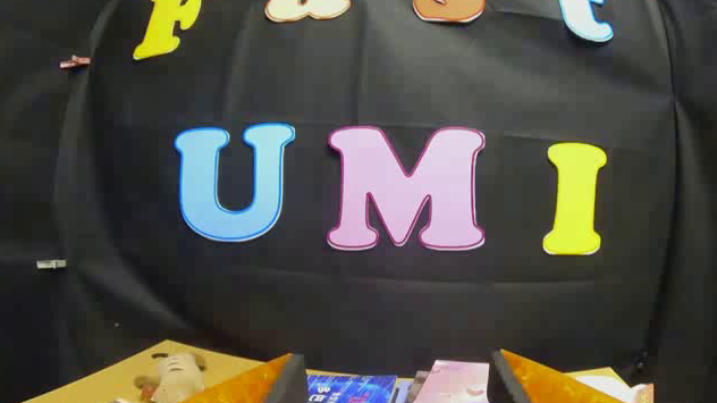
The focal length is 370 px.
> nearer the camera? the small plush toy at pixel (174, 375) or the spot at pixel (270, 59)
The small plush toy at pixel (174, 375).
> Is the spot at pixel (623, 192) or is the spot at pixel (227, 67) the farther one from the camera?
The spot at pixel (227, 67).
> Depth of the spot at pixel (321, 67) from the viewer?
87.4 cm.
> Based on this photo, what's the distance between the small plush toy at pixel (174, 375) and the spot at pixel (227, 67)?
86.0 cm.
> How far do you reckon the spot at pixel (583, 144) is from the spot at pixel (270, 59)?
83.9 cm.
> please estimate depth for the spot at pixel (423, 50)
85.0 cm.
